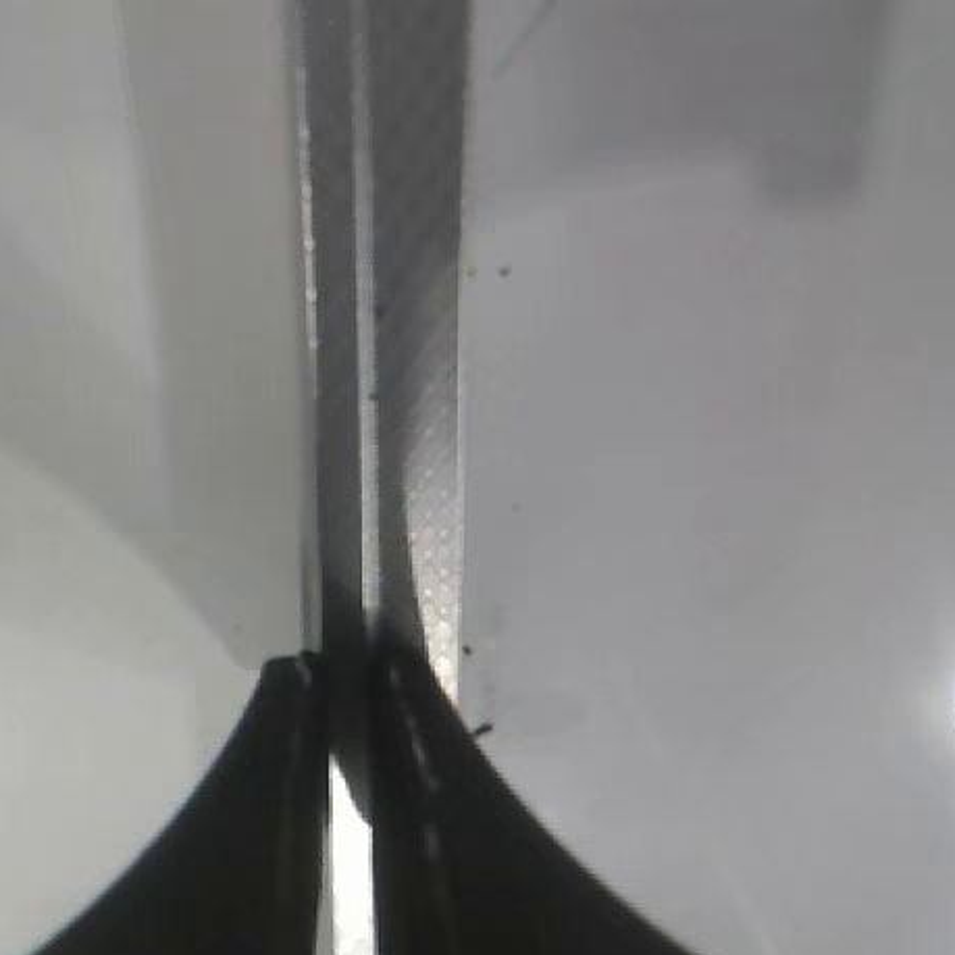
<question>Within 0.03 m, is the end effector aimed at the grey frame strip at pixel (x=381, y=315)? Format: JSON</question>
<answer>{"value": false}</answer>
